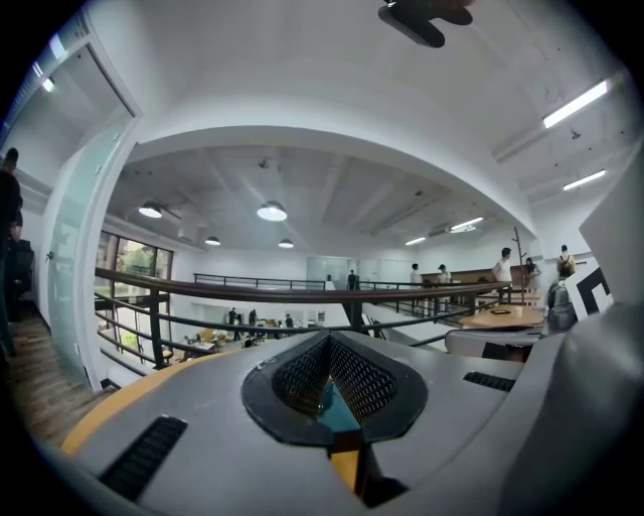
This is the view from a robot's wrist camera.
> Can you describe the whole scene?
This is a wide fisheye view from an upper level of a bright indoor space with white walls and ceilings. A railing runs across the middle, with people and work tables on the floor below and more people standing on the upper level to the right. A glass door stands on the left, and a black gripper is in the foreground.
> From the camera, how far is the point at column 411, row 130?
1.19 m
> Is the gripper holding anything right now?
No, the gripper doesn't appear to be holding anything.
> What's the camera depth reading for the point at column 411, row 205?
4.16 m
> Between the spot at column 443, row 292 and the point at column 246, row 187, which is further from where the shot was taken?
the point at column 246, row 187
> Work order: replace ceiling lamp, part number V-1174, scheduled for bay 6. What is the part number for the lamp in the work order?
V-1174
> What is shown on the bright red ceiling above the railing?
The ceiling is white, with lights on it.
